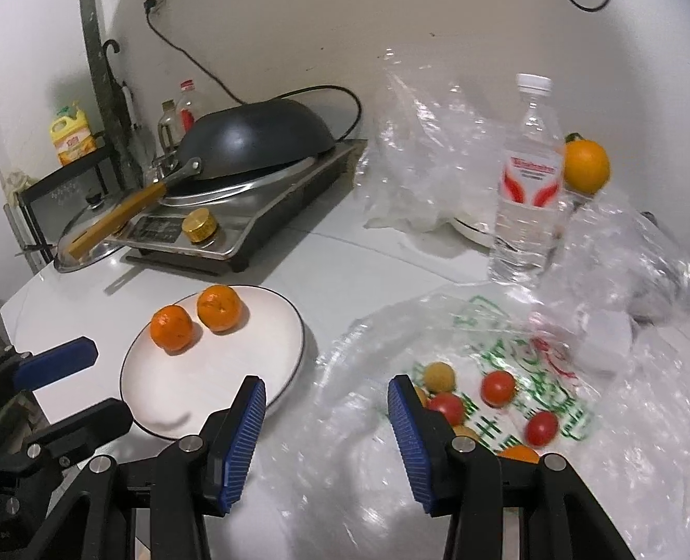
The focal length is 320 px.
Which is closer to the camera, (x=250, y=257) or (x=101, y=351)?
(x=101, y=351)

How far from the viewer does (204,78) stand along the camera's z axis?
2.199ft

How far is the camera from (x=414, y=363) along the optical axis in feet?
0.822

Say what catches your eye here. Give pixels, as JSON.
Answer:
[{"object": "clear plastic bag", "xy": [357, 426]}]

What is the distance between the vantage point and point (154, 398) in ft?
0.766

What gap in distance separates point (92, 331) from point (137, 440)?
8.46 inches

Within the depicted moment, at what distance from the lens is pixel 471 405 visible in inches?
8.69

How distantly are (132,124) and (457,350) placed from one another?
1.150m

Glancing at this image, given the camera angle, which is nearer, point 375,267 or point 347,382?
point 347,382

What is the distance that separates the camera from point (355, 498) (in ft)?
0.566

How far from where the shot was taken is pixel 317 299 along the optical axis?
0.343 metres

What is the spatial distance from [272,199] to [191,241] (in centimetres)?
11.0

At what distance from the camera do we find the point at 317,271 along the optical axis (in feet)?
1.266

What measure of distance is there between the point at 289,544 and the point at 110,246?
65.9cm

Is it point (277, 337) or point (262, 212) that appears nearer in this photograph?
point (277, 337)

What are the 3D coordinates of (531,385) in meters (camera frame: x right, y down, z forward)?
(0.154, 0.084, 0.220)

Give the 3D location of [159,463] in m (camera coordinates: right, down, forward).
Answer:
(-0.047, 0.047, 0.061)

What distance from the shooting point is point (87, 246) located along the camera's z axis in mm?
330
